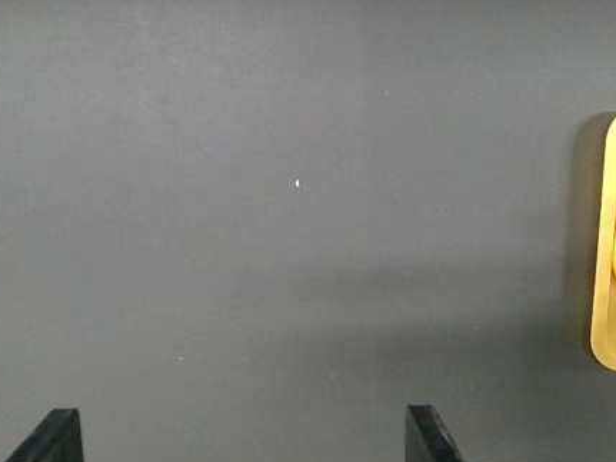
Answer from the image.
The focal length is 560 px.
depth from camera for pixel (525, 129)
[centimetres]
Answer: ~55.2 centimetres
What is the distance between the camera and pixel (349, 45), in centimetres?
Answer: ~53.3 centimetres
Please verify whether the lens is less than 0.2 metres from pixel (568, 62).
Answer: no
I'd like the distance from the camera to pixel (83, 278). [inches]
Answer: ~22.0 inches
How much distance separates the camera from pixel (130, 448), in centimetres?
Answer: ~58.9 centimetres
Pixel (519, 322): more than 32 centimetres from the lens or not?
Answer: yes
